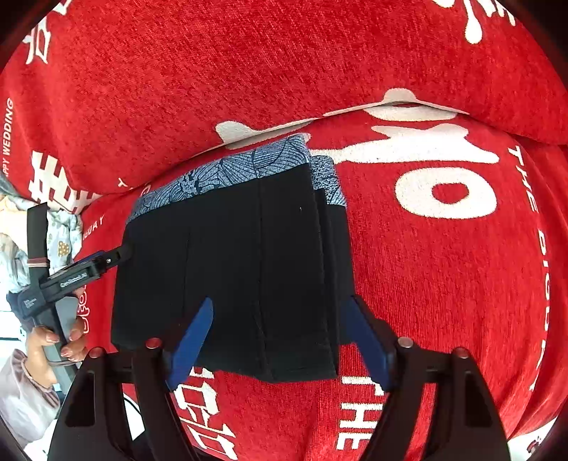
Please estimate how far pixel (450, 308) lies from the folded black pants @ (231, 270). (in mm) No need to be exact.
190

Find the distance between pixel (232, 310) and pixel (226, 145). (in mm) No need to be exact.
229

How far does the folded black pants @ (231, 270) lie from the point of view of this shot, in mm? No need to be exact.
163

